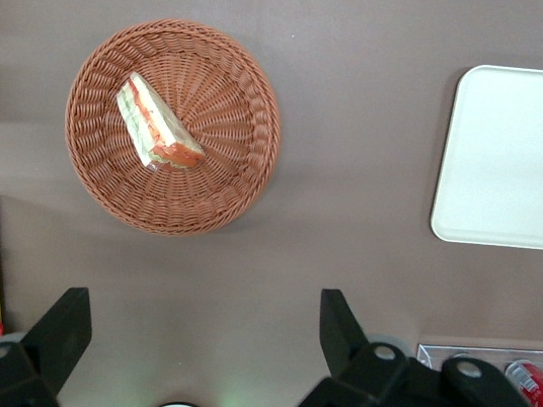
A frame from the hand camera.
Operator: Does the round reddish-brown basket located at (226, 92) come in wider than 37 centimetres? Answer yes or no.
Robot: no
Operator: Is the bare cream tray located at (503, 158) sitting left or right of the sandwich located at (157, 129) in the photo?
Robot: right
Operator: Using the bare cream tray located at (503, 158) as the anchor, which vertical direction in the image is the round reddish-brown basket located at (226, 92)? Answer up or down.
Robot: up
Operator: Taking the round reddish-brown basket located at (226, 92) as the fixed target, in which direction, right or left, must the bare cream tray located at (503, 158) travel within the frame?
Robot: left
